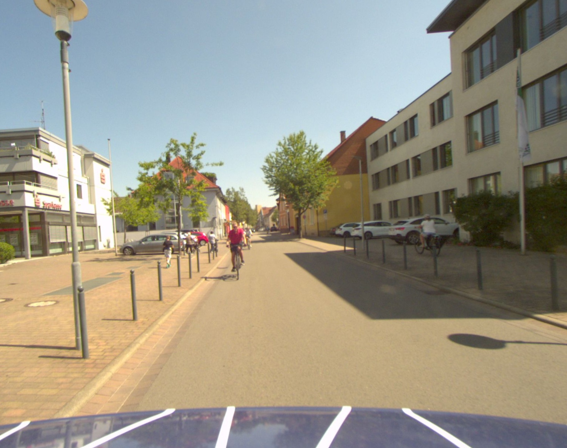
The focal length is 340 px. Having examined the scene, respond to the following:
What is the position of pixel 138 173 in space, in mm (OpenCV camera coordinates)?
(-8741, -2976, 19357)

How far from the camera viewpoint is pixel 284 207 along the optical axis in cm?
7127

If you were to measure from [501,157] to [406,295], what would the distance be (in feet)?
38.5

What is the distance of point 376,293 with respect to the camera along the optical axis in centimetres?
897

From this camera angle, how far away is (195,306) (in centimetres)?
768

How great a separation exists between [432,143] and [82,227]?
29156 mm

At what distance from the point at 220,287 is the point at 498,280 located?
7478 millimetres

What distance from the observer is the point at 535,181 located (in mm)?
16123

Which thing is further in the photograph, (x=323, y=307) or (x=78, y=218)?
(x=78, y=218)

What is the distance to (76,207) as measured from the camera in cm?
2690

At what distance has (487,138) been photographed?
18.5m

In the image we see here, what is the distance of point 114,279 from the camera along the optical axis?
11.7m

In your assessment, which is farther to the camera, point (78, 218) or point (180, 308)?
point (78, 218)

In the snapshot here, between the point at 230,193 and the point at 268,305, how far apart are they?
44412 millimetres

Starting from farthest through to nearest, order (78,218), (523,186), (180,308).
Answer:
1. (78,218)
2. (523,186)
3. (180,308)

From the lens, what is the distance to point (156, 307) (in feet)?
23.8

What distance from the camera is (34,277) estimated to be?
12.9 metres

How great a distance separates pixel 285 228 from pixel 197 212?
28287 millimetres

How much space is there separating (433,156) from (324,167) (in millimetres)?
14624

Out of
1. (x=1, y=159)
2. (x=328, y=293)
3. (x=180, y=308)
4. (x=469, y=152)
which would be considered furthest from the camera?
(x=1, y=159)

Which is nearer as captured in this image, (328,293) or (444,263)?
(328,293)

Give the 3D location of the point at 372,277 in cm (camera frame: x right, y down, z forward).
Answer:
(272, 172, 1154)

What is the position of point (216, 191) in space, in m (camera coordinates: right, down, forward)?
(-9.64, -4.43, 46.51)
